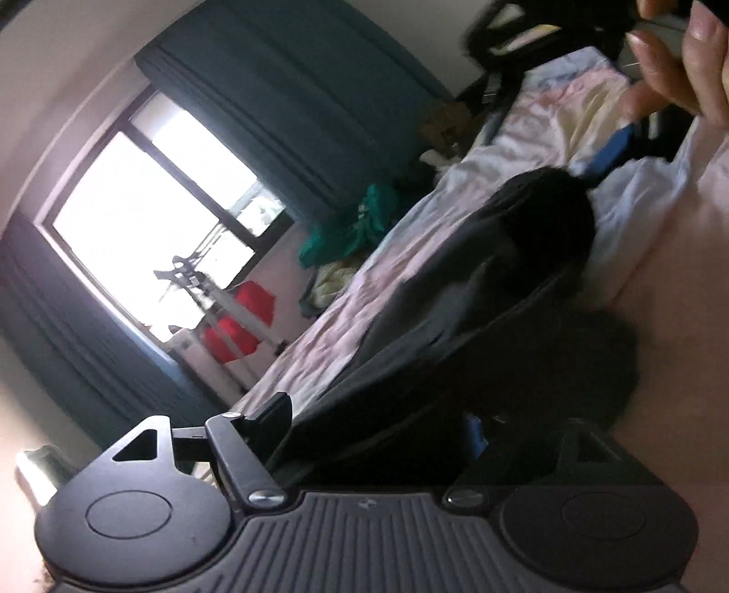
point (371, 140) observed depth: 1.80 m
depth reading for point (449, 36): 1.55 m
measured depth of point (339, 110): 1.73 m
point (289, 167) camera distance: 1.79 m
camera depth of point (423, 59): 1.88 m
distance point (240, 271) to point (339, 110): 1.14 m
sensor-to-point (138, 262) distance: 1.89 m
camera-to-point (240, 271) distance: 2.00 m
